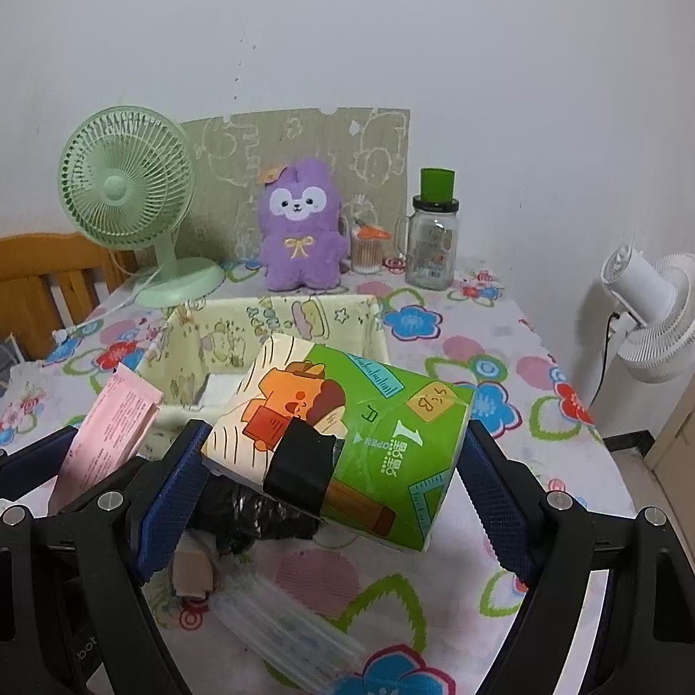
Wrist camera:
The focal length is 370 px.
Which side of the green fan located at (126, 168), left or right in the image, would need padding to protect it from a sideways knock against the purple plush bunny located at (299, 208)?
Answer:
right
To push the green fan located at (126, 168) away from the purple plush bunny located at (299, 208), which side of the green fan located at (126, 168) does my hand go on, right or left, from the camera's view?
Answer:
right
